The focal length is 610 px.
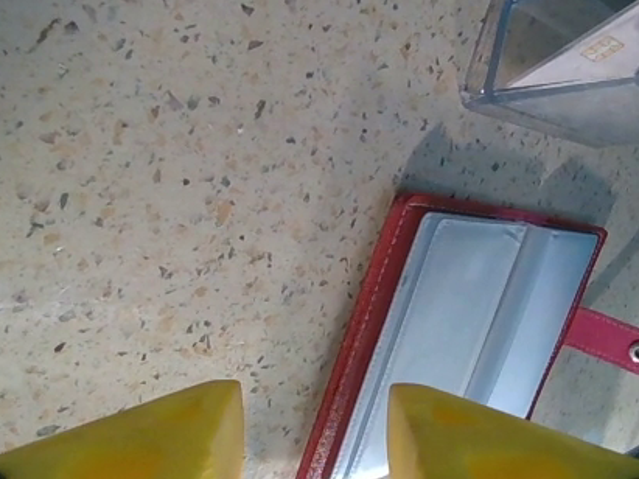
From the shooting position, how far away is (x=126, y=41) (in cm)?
10.7

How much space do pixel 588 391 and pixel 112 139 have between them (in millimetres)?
345

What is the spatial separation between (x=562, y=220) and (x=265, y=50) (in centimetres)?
17.4

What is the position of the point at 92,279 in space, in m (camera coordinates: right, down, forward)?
(-0.046, 0.008, 0.122)

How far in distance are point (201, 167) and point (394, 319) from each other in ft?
0.271

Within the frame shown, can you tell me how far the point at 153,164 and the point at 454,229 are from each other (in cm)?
10.0

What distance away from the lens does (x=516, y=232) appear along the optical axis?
0.701ft

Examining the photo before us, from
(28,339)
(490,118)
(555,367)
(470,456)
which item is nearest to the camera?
(470,456)

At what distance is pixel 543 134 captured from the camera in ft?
0.720

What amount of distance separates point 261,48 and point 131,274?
0.181ft

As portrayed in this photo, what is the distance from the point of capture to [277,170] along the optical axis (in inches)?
5.63

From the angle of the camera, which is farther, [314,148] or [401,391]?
[314,148]

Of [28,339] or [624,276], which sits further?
[624,276]

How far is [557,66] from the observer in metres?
0.168

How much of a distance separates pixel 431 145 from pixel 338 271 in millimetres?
46

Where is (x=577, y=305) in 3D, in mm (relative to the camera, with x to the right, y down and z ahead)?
(118, 30, 281)

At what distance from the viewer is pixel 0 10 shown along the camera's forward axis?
9.2 cm

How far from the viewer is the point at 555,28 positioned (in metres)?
0.195

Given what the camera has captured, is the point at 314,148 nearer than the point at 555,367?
Yes

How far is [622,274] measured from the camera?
33.6 cm

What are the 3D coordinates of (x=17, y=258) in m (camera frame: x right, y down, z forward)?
(-0.055, 0.004, 0.110)

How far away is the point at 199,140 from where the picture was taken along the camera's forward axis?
125 mm

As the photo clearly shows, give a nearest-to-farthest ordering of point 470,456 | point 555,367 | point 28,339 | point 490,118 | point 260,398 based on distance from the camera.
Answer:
point 470,456
point 28,339
point 260,398
point 490,118
point 555,367
